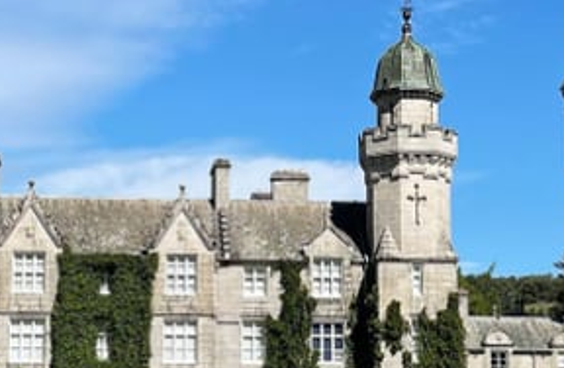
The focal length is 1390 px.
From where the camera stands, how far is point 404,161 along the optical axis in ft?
182

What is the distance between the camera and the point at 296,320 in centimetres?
5440

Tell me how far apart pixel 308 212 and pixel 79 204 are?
9.42 meters

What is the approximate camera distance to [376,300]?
178 ft

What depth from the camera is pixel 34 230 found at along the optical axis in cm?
5366

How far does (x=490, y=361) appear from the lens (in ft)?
215

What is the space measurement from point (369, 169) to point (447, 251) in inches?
179

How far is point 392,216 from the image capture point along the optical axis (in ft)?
182

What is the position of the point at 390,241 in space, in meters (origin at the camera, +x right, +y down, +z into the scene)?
(4.26, 2.27, 54.71)

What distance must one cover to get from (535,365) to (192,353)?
19081 millimetres

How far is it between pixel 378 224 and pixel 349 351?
5.19 meters

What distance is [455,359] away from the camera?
54040 mm

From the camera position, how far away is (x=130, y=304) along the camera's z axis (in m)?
53.7

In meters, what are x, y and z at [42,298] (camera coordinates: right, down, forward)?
(-9.25, 4.42, 53.32)

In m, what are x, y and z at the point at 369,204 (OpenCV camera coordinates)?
(3.54, 0.84, 56.74)

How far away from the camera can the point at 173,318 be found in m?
54.1

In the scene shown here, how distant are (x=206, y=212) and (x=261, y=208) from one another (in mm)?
2275

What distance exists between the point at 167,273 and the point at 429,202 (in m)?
10.8
